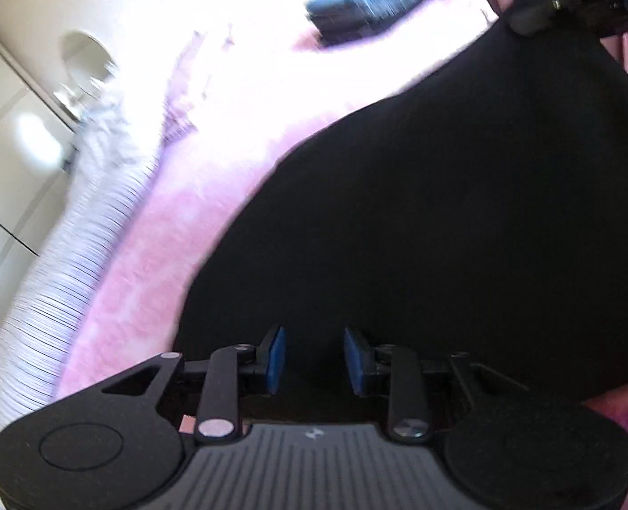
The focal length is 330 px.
Pixel (249, 19) vs pixel (95, 279), which is nearer the lens?
It's pixel (95, 279).
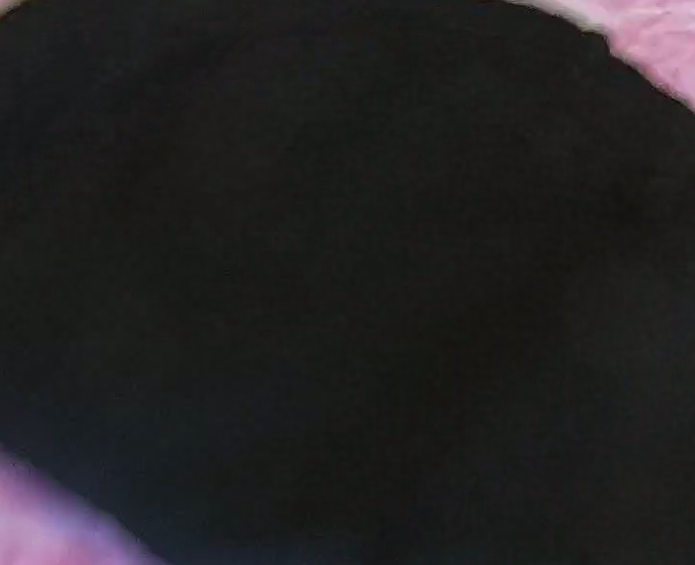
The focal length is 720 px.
Pixel (677, 76) vs pixel (664, 386), which is nearer the lens?
It's pixel (664, 386).
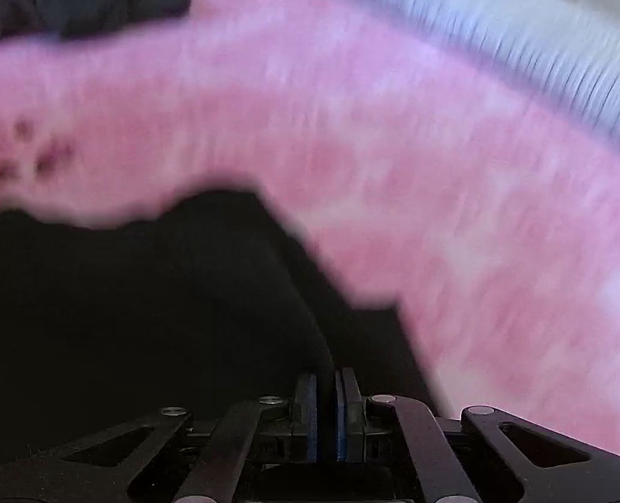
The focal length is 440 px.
Pixel (468, 236) vs pixel (452, 332), which is nearer the lens?
It's pixel (452, 332).
